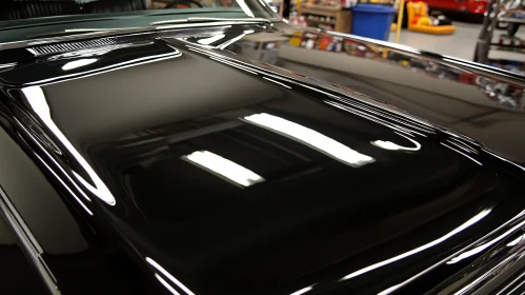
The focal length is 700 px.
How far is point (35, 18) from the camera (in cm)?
257.1
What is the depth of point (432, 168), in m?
1.963
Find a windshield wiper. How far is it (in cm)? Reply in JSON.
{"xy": [210, 20], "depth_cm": 295.7}
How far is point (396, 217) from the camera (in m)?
1.821
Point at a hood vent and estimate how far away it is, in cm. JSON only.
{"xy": [121, 39], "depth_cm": 260.5}
